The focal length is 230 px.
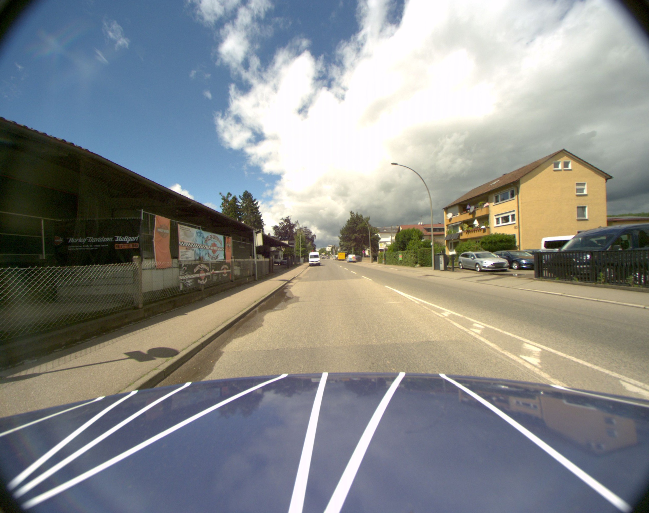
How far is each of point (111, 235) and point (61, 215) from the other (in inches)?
173

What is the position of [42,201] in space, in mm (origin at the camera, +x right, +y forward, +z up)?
(-10203, 8206, 2061)

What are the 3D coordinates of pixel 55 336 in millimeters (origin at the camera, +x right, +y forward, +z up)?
(-4501, 3802, -1296)

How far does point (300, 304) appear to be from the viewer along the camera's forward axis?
8.24m

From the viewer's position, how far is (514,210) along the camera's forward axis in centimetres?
2606

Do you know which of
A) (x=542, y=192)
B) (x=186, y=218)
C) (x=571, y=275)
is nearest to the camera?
(x=571, y=275)

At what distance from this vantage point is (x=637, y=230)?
32.3ft

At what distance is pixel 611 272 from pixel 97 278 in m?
17.3

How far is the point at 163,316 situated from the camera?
6279 millimetres

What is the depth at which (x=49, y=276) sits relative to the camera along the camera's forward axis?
21.8 ft

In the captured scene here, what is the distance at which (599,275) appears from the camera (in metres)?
8.62

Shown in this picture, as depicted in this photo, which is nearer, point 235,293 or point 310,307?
point 310,307

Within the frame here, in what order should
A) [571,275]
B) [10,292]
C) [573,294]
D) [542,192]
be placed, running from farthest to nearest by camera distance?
[542,192] > [571,275] > [573,294] > [10,292]

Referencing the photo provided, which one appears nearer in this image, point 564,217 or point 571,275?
point 571,275

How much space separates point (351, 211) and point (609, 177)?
135ft

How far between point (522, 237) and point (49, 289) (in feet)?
116

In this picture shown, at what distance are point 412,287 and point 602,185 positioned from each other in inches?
1239

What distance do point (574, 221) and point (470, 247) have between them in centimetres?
1001

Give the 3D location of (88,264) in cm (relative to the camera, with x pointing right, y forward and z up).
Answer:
(-706, 677, -16)

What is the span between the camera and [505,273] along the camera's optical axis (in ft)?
50.9

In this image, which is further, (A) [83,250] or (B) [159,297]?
(B) [159,297]

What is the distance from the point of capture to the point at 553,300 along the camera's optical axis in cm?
777

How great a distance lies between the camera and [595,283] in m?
8.83
